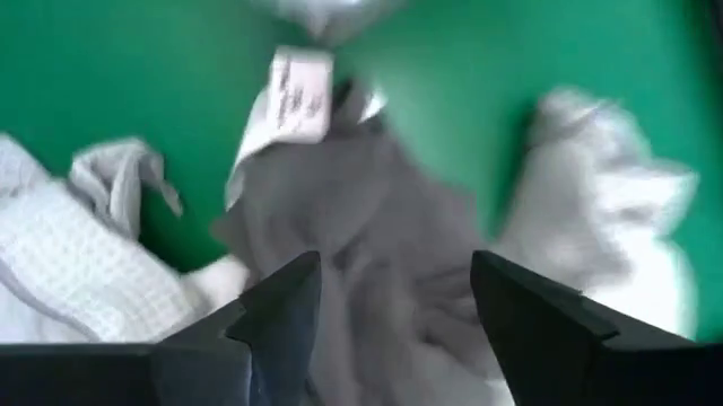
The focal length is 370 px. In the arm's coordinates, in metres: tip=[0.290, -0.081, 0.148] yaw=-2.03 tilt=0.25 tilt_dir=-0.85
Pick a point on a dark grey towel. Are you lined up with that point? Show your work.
Dark grey towel: at (362, 226)
Spot straight below the gripper: (366, 213)
Offset right in the picture ~ -0.003 m
Offset up in the picture ~ -0.007 m
Picture right, in the arm's axes = (cos(yaw), sin(yaw)) = (cos(-2.03), sin(-2.03)) = (-0.443, -0.896)
Picture up, in the arm's axes = (-sin(yaw), cos(yaw)) = (0.896, -0.443)
Move = offset right * picture right + offset up * picture up = -0.003 * (-0.443, -0.896) + (-0.007) * (0.896, -0.443) = (-0.005, 0.006) m
Target = tip + move = (0.290, -0.081) + (-0.005, 0.006) = (0.285, -0.075) m
Distance to move = sqrt((-0.005)**2 + 0.006**2) = 0.008 m
Lined up (within 0.02 m)? 0.008 < 0.02, so yes
